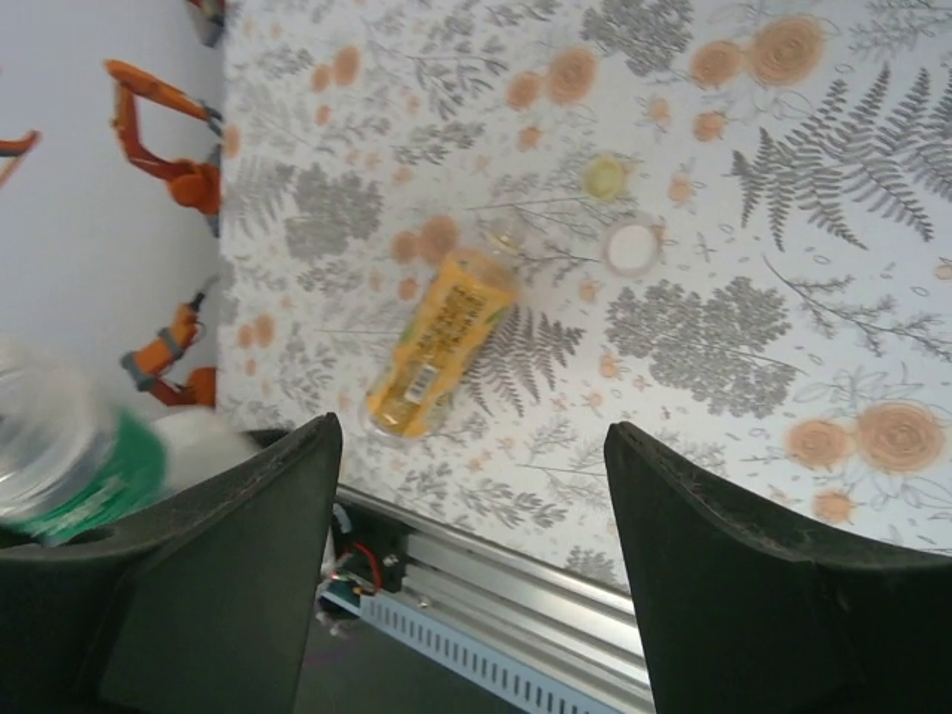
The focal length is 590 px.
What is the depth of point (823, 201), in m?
0.344
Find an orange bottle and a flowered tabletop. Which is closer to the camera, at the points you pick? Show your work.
Orange bottle: at (439, 342), depth ≈ 45.3 cm
Flowered tabletop: at (922, 208), depth ≈ 31.6 cm
Depths: 31.6 < 45.3
Closer: flowered tabletop
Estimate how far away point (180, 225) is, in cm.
76.6
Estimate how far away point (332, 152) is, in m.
0.604
